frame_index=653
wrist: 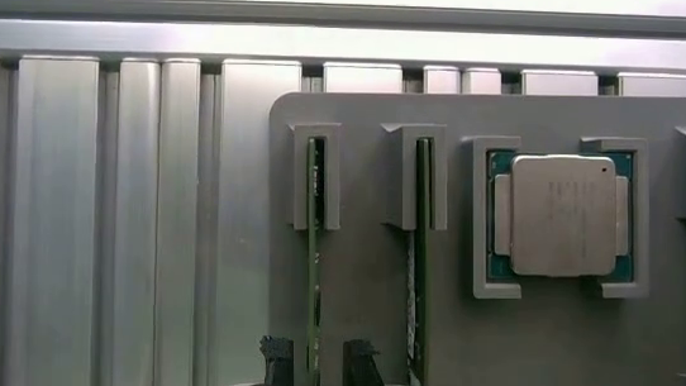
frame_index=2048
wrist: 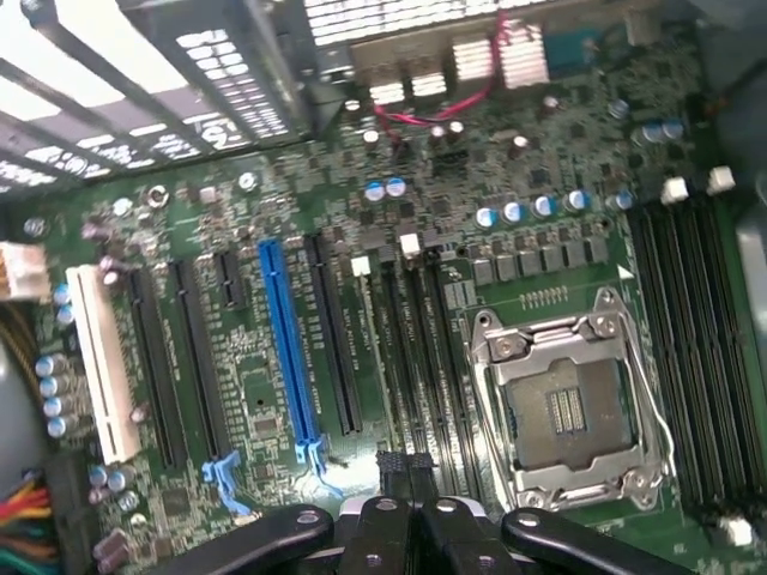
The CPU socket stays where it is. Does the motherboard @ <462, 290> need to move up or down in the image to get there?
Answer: Down
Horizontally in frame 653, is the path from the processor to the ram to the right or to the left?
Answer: Left
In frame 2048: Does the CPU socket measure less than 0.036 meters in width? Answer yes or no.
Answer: No
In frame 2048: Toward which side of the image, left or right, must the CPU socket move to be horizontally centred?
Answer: Left
